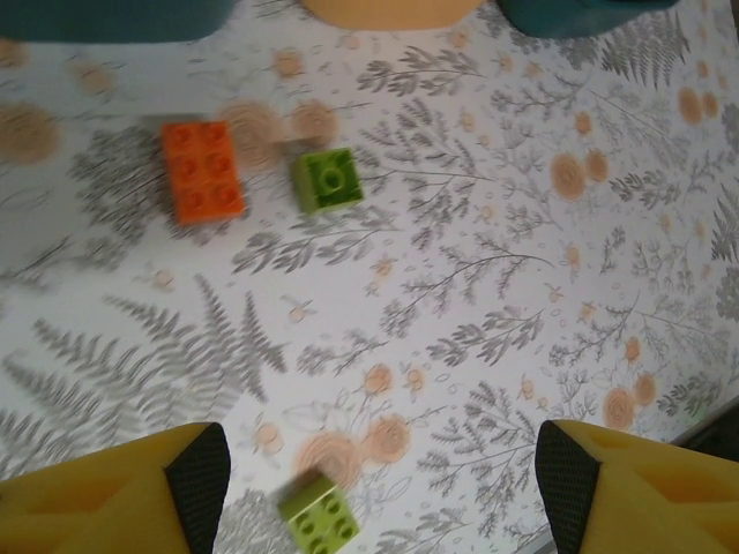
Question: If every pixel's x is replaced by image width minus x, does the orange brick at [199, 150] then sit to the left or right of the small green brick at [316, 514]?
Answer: Right.

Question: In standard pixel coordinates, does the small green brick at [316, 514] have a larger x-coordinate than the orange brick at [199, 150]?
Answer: Yes.

